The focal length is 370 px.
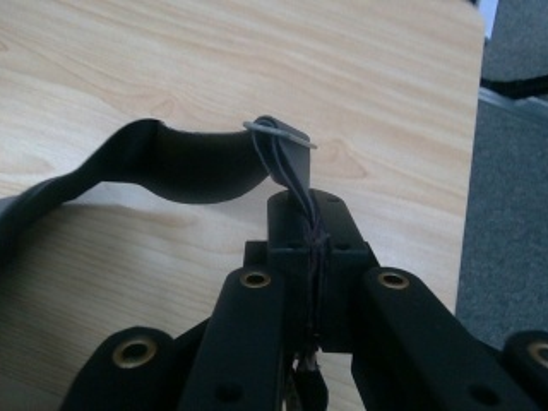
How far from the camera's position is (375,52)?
0.261 meters

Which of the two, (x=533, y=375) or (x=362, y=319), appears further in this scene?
(x=362, y=319)

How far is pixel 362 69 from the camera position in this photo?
25.3cm

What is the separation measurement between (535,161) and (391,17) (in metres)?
0.964

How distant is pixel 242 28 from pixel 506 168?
3.202 feet

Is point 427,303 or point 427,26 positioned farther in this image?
point 427,26

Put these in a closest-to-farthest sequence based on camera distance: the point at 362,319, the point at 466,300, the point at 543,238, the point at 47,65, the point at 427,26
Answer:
the point at 362,319
the point at 47,65
the point at 427,26
the point at 466,300
the point at 543,238

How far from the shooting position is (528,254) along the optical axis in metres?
0.907

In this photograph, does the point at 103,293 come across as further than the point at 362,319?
Yes

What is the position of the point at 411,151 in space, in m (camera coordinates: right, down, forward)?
(0.085, -0.033, 0.231)

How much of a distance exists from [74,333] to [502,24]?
4.902 ft

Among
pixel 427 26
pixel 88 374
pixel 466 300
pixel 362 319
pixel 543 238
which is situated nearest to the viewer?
pixel 88 374

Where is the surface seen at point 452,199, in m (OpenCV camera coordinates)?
(0.105, -0.004, 0.221)

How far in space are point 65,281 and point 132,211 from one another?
0.045 m

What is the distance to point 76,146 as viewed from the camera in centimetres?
20.2

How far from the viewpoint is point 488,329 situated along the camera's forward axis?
826mm

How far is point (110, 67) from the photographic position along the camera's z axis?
0.740 ft

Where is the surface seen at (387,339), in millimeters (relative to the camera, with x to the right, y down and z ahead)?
(19, 22, 62)

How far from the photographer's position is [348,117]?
0.770ft

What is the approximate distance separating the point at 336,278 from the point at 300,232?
0.050ft

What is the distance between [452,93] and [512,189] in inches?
34.39

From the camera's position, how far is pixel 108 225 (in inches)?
7.35

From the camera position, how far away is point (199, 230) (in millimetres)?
192
